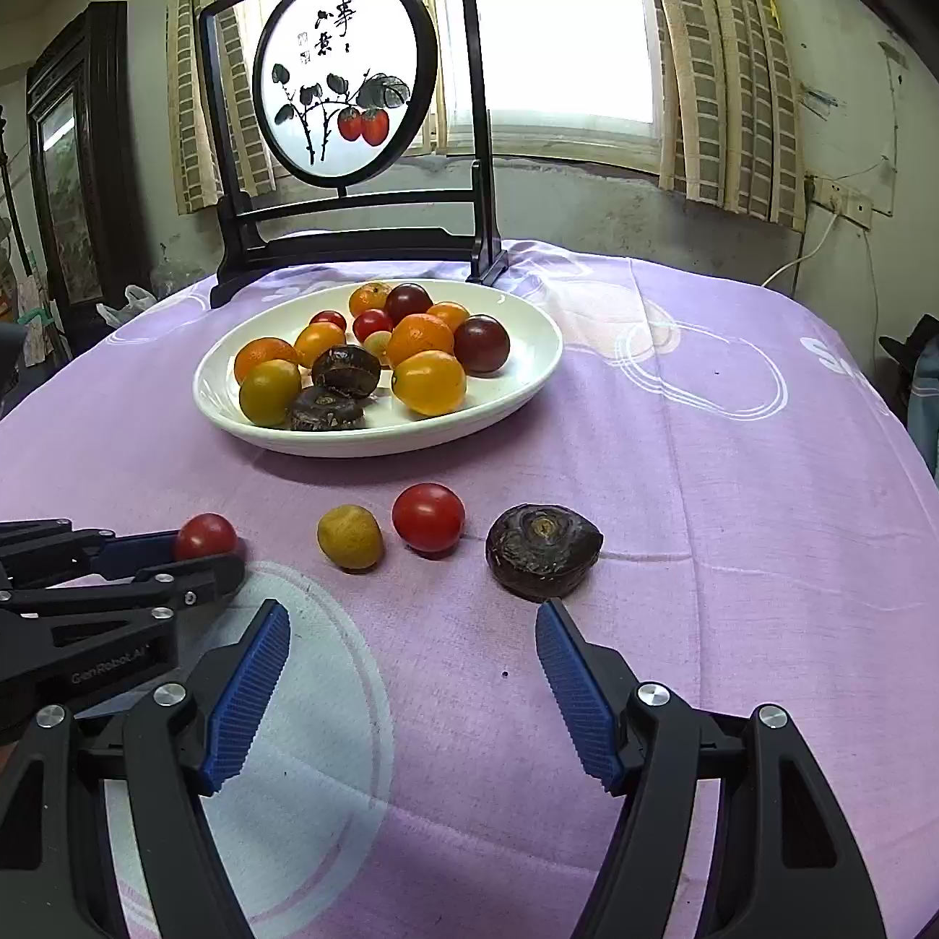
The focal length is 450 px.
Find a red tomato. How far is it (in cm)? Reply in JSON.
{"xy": [427, 516], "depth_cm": 18.4}
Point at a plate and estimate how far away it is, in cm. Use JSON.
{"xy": [526, 390], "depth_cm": 22.0}
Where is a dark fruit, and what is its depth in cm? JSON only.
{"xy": [544, 539], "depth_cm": 17.0}
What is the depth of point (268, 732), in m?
0.139
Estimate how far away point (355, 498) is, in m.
0.222
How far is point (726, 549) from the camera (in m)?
0.173
